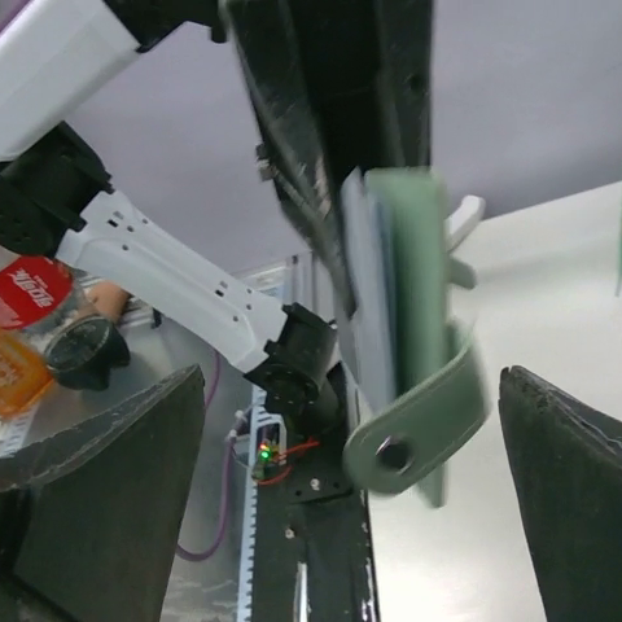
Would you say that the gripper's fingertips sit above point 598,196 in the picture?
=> no
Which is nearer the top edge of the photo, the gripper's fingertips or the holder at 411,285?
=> the holder at 411,285
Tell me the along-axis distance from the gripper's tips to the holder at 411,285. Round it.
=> 3 cm
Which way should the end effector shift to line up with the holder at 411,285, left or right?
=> right
